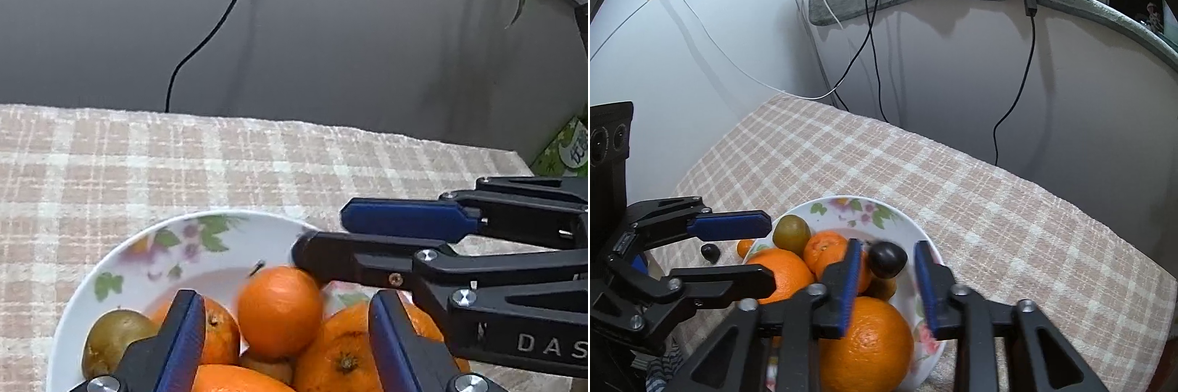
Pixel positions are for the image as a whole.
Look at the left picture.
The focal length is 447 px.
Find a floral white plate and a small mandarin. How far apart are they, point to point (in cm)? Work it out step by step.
Floral white plate: at (123, 278), depth ≈ 17.6 cm
Small mandarin: at (280, 312), depth ≈ 16.2 cm
Difference in the image plane ≈ 6.7 cm
Depth difference = 17.6 - 16.2 = 1.4 cm
Total distance = sqrt(difference in the image plane^2 + depth difference^2) = sqrt(6.7^2 + 1.4^2) = 6.8 cm
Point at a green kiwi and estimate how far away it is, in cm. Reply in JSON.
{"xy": [112, 340], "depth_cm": 13.7}
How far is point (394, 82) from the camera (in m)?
0.553
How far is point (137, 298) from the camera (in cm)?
17.9
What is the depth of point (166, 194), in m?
0.253
